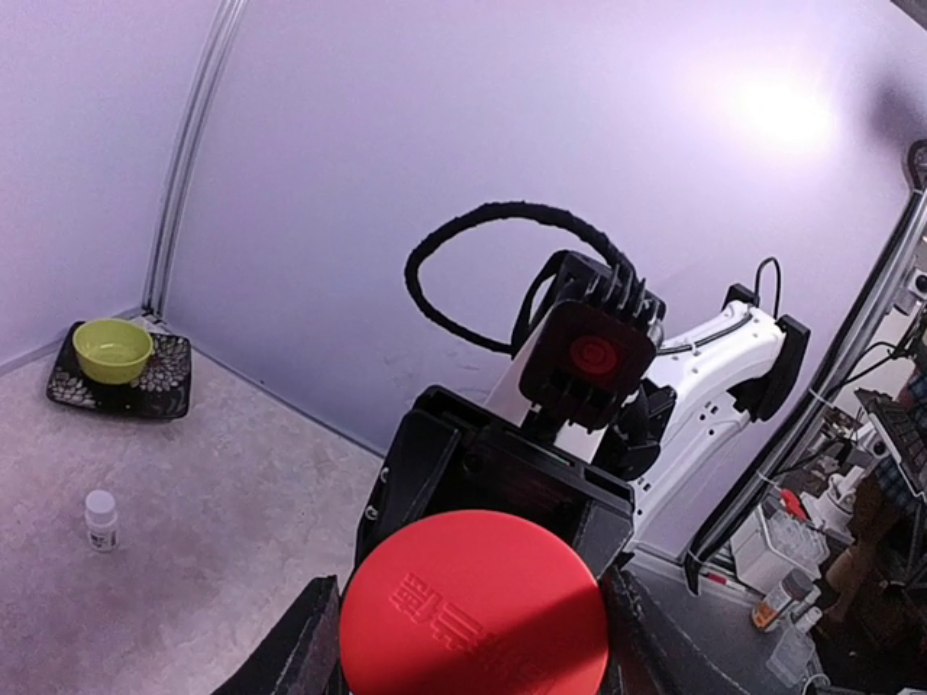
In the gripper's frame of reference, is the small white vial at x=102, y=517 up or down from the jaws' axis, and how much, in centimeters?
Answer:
Down: 21.0 centimeters
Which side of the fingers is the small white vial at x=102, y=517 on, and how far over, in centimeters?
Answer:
Left: 32.8 centimeters
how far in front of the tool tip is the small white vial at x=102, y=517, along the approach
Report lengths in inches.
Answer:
7.8 inches
